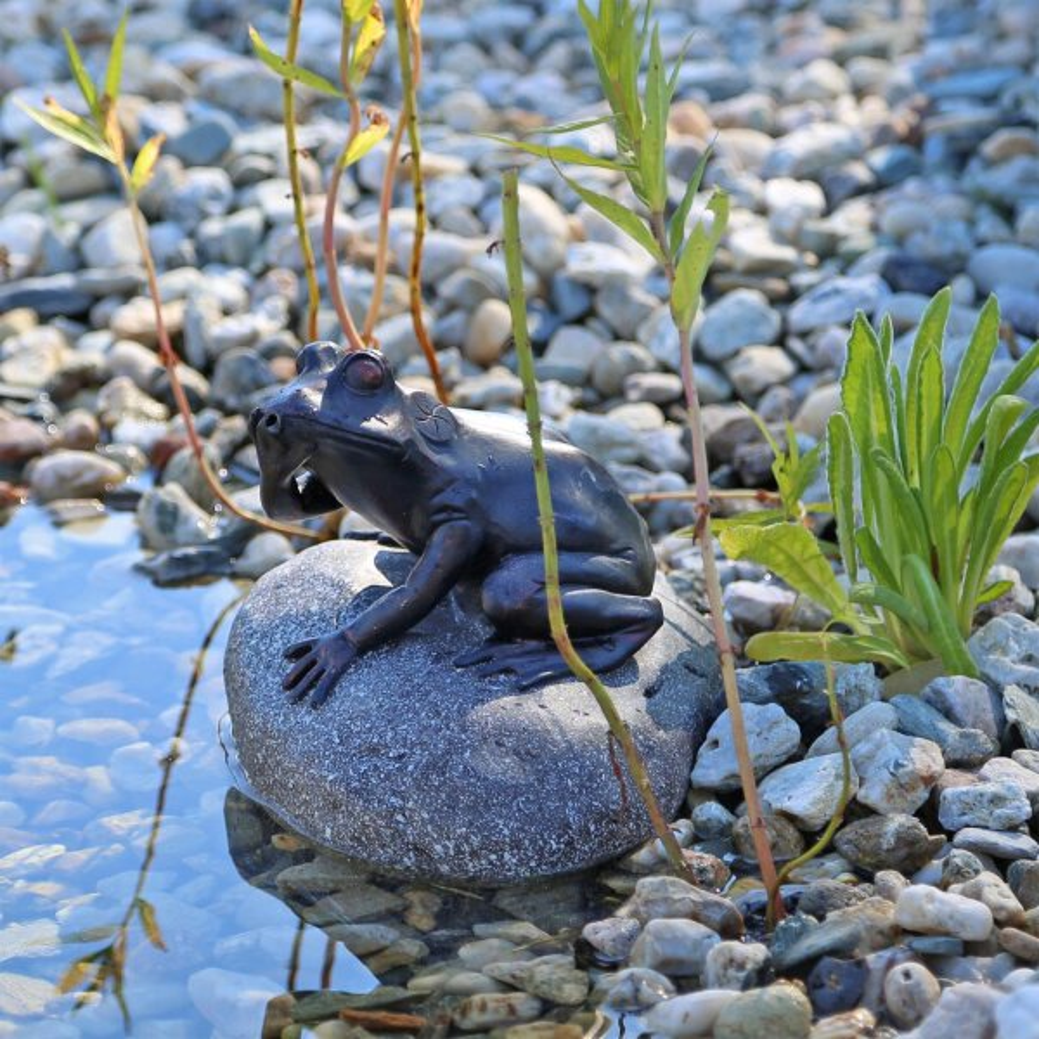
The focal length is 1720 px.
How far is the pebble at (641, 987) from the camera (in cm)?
299.2
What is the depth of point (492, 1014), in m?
2.99
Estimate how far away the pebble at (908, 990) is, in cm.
280.5
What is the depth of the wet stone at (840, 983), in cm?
287.7
